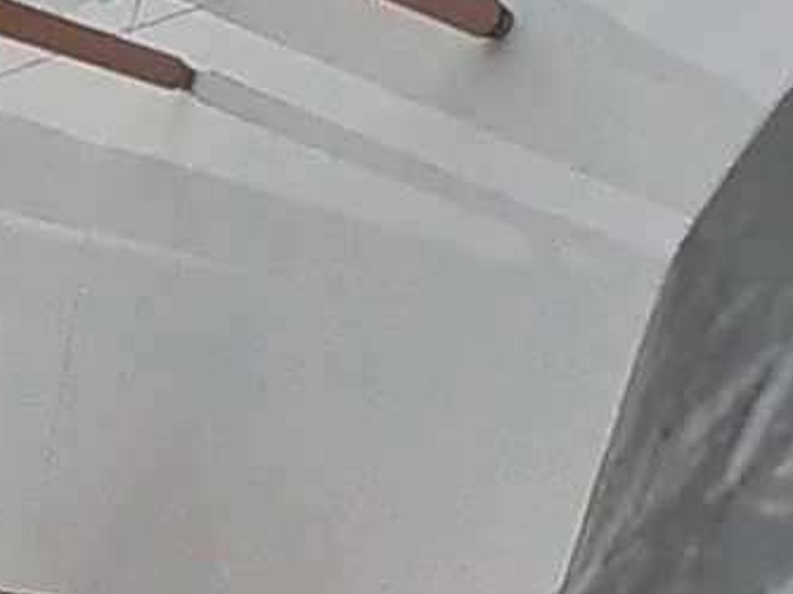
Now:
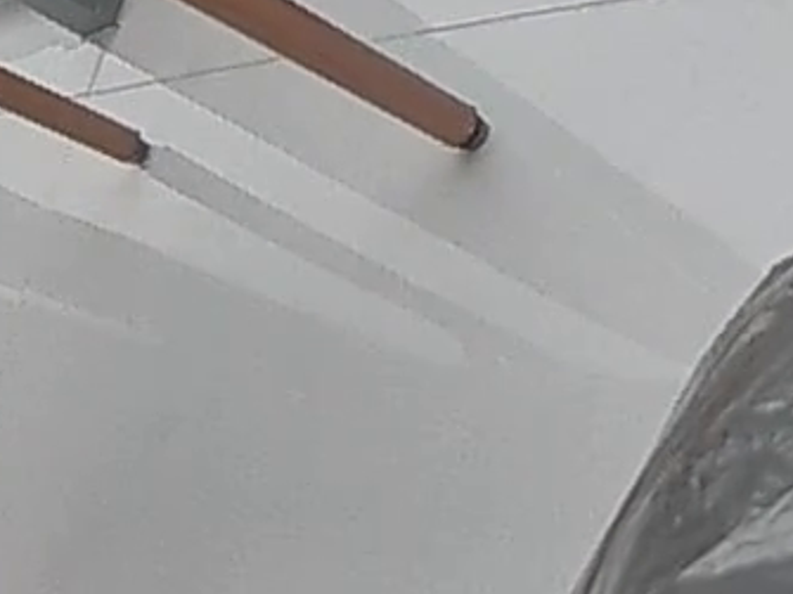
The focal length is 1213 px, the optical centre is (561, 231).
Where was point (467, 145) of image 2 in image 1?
[495, 35]
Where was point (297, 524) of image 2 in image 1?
[369, 422]
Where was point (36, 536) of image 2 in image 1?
[125, 461]
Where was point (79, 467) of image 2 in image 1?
[160, 390]
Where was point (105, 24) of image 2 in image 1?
out of view
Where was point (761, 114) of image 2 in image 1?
out of view
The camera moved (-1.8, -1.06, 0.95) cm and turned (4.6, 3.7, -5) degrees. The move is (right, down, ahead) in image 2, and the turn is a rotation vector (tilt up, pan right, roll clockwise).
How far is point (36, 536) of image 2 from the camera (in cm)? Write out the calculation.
In image 1: (125, 461)
Lens distortion: too large to triangulate
Depth by eye ≈ 81.6 cm
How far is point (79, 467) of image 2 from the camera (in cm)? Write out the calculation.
In image 1: (160, 390)
Lens distortion: too large to triangulate
Depth by eye ≈ 80.9 cm
